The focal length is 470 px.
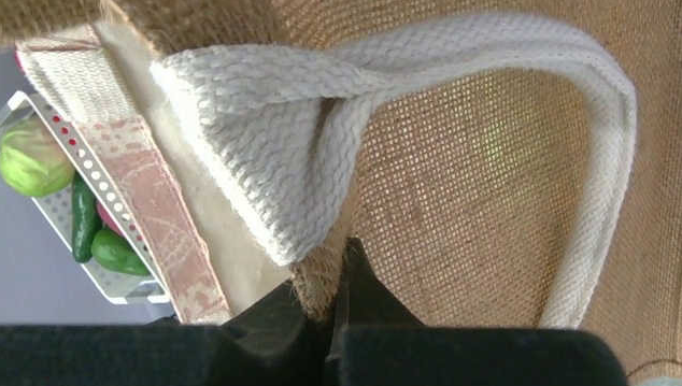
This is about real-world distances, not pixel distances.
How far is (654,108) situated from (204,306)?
0.26 meters

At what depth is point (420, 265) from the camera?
0.16 meters

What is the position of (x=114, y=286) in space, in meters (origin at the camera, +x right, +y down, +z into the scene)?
(-0.348, 0.144, 0.731)

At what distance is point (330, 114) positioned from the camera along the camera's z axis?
0.10 meters

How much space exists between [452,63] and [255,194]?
0.191 ft

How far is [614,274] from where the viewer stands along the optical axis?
0.23 m

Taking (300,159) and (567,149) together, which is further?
(567,149)

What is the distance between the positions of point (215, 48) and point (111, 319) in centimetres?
89.3

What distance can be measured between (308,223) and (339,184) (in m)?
0.01

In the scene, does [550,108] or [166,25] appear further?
[550,108]

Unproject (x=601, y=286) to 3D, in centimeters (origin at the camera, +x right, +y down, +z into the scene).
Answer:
(12.6, 4.5, 21.9)

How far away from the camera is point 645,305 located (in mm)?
252

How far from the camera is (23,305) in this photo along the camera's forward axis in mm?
727

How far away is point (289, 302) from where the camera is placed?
0.09 metres

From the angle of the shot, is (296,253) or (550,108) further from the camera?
(550,108)

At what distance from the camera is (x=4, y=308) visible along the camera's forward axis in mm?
706

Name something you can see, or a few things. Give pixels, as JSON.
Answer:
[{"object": "cream handle", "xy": [508, 42]}]

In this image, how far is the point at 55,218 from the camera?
2.273 feet
